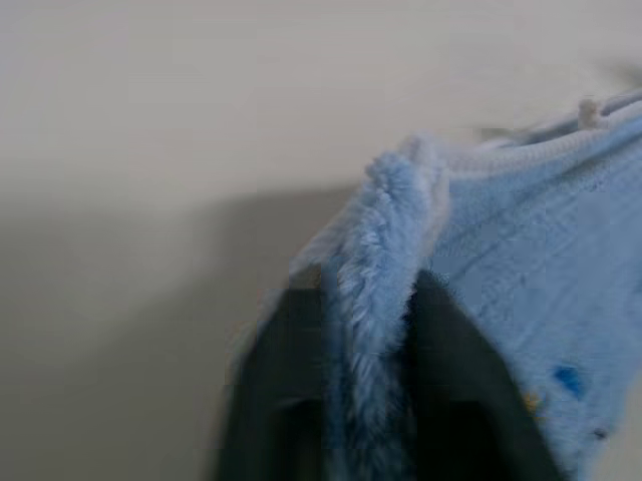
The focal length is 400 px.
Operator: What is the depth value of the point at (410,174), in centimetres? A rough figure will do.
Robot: About 9 centimetres.
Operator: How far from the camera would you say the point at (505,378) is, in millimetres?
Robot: Its depth is about 63 millimetres.
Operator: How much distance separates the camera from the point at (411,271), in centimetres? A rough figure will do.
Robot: The camera is 8 centimetres from the point at (411,271).
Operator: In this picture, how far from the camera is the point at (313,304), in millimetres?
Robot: The depth is 70 millimetres.
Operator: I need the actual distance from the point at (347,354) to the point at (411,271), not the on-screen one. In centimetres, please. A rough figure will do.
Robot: roughly 2 centimetres
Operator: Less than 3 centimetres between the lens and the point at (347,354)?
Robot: No
